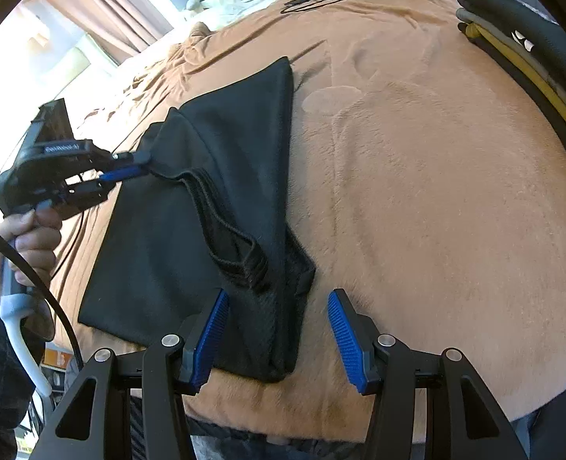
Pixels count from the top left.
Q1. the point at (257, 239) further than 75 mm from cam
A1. Yes.

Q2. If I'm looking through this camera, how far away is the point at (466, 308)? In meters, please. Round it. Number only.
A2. 0.10

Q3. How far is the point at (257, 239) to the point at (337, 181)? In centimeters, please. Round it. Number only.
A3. 7

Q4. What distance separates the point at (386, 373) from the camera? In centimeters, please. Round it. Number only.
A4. 6

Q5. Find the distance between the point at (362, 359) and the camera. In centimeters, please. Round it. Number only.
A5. 7

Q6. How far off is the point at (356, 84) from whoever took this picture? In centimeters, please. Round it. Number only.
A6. 21

